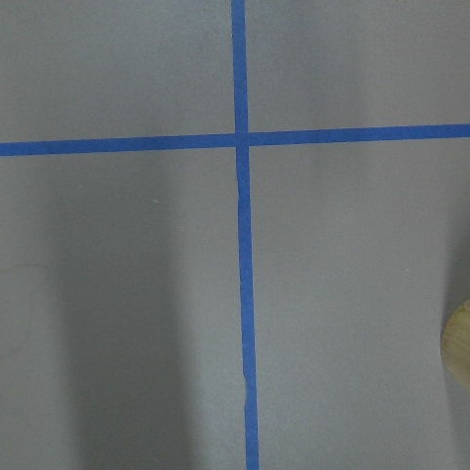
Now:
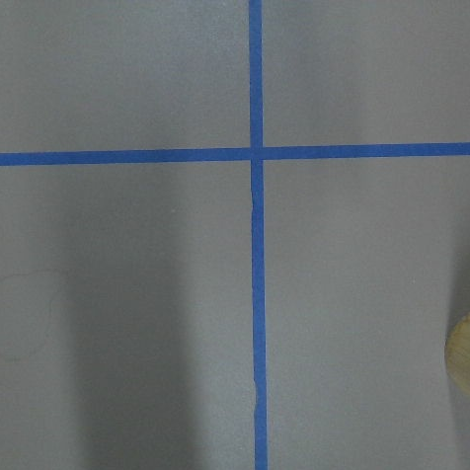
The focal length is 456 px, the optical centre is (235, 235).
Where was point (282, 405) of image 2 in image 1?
[273, 399]
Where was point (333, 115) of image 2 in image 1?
[321, 97]
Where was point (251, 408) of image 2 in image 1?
[241, 403]
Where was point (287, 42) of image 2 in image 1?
[272, 22]
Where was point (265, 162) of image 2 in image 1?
[251, 148]
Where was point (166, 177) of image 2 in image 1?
[148, 166]
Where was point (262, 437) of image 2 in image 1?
[252, 433]
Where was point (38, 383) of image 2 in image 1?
[21, 381]
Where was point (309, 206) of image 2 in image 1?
[298, 194]
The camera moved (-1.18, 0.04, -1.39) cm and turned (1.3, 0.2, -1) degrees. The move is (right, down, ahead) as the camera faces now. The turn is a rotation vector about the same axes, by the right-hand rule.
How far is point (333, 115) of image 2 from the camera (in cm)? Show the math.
In image 1: (321, 97)
Lens distortion: small
With the camera's turn undone = (321, 97) rotated by (-1.3, -0.2, 1) degrees = (321, 110)
Disparity in x = 321 - 333 = -12 px
Pixels from centre = 321 - 235 = 86 px
Depth = (focal length * move right - pixels from centre * move ahead) / disparity = (456 * (-1.18) - 86 * (-1.39)) / (-12) = (-538.08 - (-119.54)) / (-12) = -418.54 / (-12) = 34.9 cm
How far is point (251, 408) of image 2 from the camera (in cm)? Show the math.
In image 1: (241, 403)
Lens distortion: small
With the camera's turn undone = (241, 403) rotated by (-1.3, -0.2, 1) degrees = (236, 415)
Disparity in x = 236 - 251 = -15 px
Pixels from centre = 236 - 235 = 1 px
Depth = (focal length * move right - pixels from centre * move ahead) / disparity = (456 * (-1.18) - 1 * (-1.39)) / (-15) = (-538.08 - (-1.39)) / (-15) = -536.69 / (-15) = 35.8 cm
